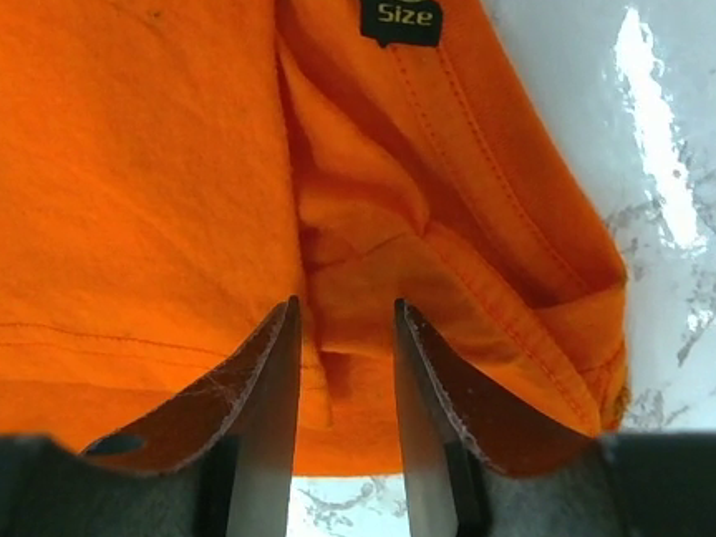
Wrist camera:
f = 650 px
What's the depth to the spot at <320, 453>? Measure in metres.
About 0.181 m from the camera.
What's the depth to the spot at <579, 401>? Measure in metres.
About 0.145 m from the camera.
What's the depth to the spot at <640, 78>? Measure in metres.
About 0.129 m from the camera.
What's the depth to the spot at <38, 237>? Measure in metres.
About 0.175 m from the camera.
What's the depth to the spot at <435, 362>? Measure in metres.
About 0.107 m from the camera.
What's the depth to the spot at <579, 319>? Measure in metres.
About 0.141 m from the camera.
